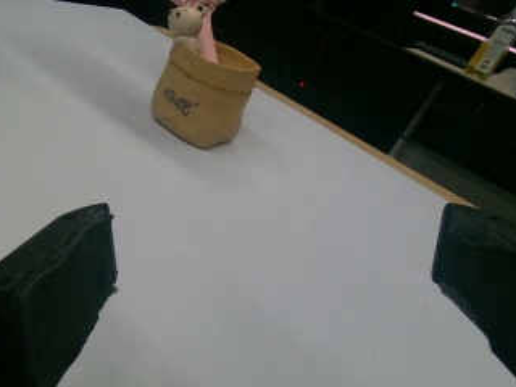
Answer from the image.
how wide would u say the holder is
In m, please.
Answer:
0.077 m
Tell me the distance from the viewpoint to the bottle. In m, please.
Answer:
1.065 m
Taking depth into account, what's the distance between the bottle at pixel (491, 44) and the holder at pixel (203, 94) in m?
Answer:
1.168 m
